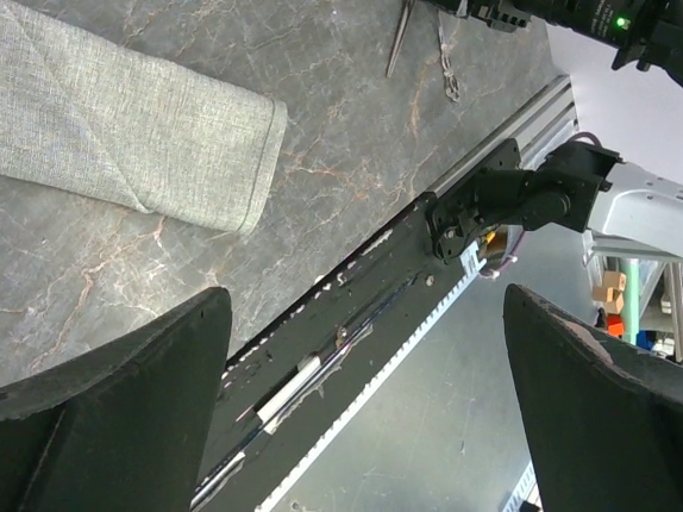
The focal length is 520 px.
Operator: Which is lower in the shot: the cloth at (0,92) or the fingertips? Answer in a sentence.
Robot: In the shot, the fingertips appear lower than the cloth at (0,92).
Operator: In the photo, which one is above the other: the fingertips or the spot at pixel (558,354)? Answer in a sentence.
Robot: In the photo, the fingertips are above the spot at pixel (558,354).
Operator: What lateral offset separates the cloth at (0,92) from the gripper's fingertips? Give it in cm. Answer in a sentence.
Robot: With respect to the gripper tips, the lateral displacement of the cloth is 17.9 centimetres to the left.
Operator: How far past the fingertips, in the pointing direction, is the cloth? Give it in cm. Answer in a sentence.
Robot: For the fingertips to be even with the cloth, the arm must advance 13.0 centimetres.
